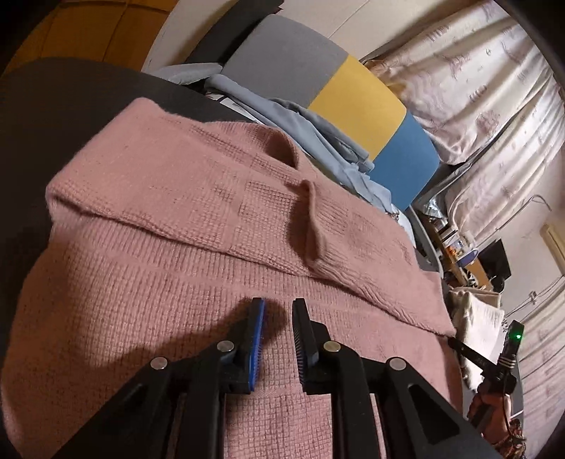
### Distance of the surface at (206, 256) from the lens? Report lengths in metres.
Its depth is about 0.126m.

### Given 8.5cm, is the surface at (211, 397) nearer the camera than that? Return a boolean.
True

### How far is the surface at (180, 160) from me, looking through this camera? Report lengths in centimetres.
It's roughly 14.4cm from the lens.

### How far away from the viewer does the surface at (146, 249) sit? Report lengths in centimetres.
Roughly 10.5cm from the viewpoint.

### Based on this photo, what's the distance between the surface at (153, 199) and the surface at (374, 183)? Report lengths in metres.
approx 0.887m

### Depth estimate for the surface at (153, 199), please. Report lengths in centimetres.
It's about 11.4cm away.

